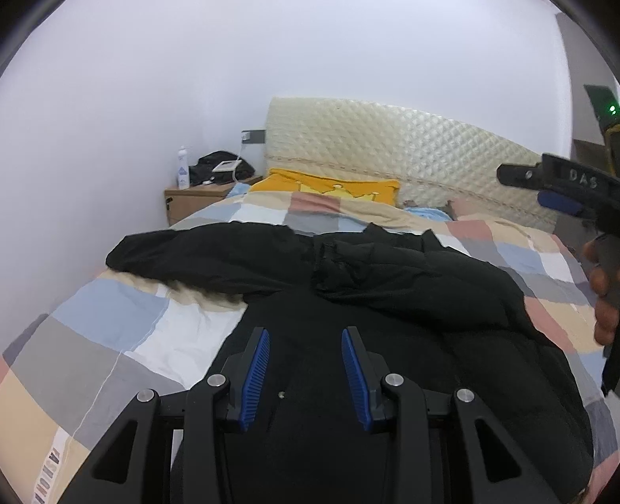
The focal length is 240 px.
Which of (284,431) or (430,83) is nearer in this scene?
(284,431)

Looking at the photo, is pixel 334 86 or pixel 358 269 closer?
pixel 358 269

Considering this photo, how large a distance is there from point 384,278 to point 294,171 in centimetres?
94.5

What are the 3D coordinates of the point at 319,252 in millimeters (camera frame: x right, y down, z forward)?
(18, 0, 457)

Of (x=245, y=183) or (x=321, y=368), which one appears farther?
(x=245, y=183)

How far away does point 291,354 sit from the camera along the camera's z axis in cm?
27.7

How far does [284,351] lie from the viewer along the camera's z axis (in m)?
0.28

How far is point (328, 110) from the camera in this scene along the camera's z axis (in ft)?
3.56

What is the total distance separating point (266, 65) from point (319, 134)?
58.7cm

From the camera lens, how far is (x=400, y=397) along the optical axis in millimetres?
66

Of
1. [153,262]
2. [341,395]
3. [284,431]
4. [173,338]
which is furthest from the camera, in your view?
[153,262]

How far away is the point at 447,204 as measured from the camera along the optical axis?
3.528 feet

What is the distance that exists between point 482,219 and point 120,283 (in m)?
1.26

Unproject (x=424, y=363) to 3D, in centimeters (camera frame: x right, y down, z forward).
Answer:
(14.7, 13.9, 26.3)

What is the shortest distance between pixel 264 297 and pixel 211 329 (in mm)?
102

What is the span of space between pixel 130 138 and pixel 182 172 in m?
0.35

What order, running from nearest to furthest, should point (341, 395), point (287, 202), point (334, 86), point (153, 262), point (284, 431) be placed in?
point (284, 431) → point (341, 395) → point (153, 262) → point (287, 202) → point (334, 86)

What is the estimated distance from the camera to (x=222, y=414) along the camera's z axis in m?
0.06

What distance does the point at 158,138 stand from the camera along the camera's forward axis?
1.00 metres

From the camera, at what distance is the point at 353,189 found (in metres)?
1.01

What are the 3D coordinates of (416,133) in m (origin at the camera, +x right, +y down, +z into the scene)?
(0.524, -0.594, 1.019)

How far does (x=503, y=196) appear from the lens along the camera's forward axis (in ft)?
3.15

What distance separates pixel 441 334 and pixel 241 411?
0.35 metres
